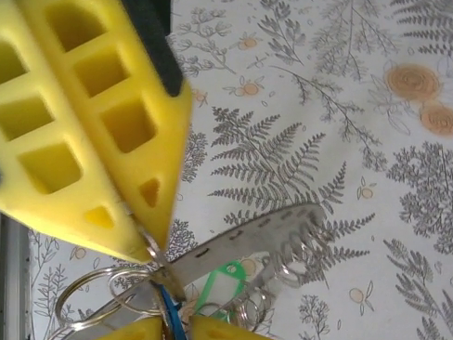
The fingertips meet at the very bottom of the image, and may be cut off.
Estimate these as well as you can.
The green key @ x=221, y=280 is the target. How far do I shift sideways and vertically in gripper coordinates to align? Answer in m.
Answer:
0.031 m to the right, 0.076 m down
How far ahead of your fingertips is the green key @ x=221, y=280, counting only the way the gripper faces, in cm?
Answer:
11.8 cm
